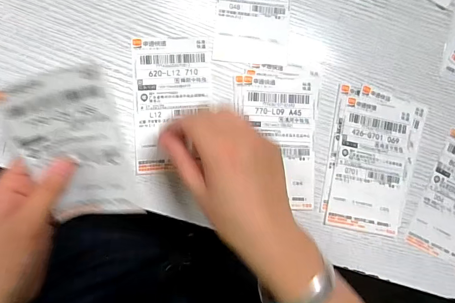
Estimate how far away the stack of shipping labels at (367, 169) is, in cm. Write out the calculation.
Edges: (384, 91), (357, 230)
Physical span ~ 14.3 cm
Span in the image = sqrt((384 - 357)**2 + (230 - 91)**2) = 142 px
Focal length ~ 340 px
Distance from the camera = focal length * physical span / span in the image = 340 * 14.3 / 142 = 34.2 cm
